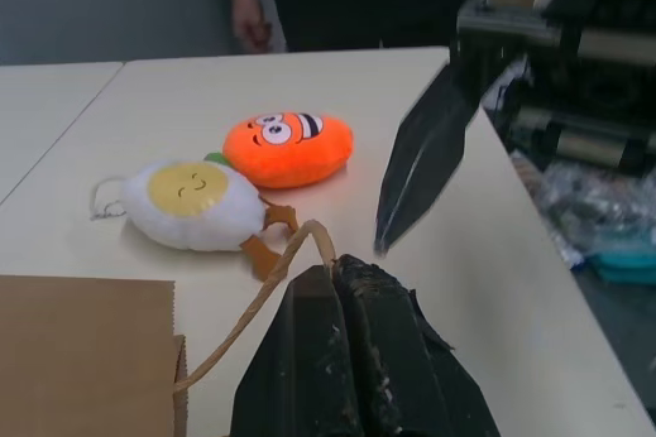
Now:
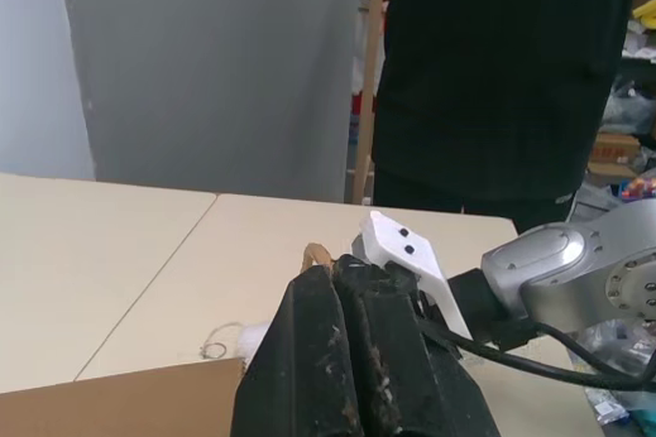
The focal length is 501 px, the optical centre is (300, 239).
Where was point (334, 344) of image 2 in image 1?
on the gripper
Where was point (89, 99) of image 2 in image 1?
out of view
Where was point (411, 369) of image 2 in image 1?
on the gripper
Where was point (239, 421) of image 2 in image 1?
on the gripper
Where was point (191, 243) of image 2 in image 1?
[91, 111]
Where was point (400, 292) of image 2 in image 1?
on the gripper
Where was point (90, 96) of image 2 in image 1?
out of view
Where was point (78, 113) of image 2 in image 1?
out of view
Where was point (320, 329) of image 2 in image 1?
on the gripper
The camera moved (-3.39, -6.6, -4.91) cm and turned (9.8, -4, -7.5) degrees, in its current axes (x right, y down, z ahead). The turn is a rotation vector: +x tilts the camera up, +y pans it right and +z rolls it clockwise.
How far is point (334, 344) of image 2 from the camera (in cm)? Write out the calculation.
Match in image 1: it moves with the camera, so can't triangulate
Depth ≈ 6.5 cm
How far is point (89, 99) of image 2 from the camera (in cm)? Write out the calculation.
Match in image 1: out of view, so can't triangulate
Depth ≈ 91.7 cm
